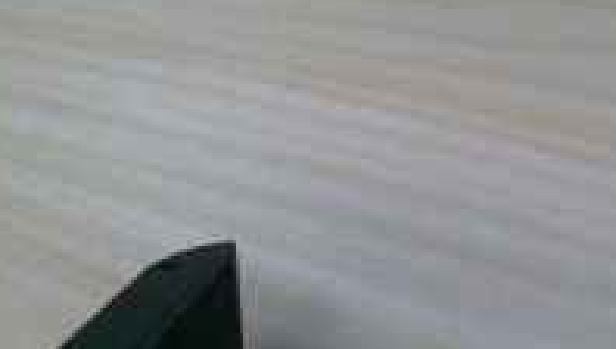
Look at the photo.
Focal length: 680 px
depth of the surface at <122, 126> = 13.6 cm
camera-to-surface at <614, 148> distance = 11.8 cm
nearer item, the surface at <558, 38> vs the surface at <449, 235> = the surface at <449, 235>
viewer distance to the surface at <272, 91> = 13.6 cm
